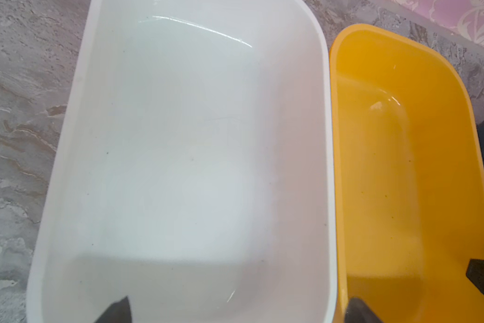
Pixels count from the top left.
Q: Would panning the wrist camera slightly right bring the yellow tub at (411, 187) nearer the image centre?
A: Yes
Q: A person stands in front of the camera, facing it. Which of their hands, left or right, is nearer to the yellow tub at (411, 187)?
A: Left
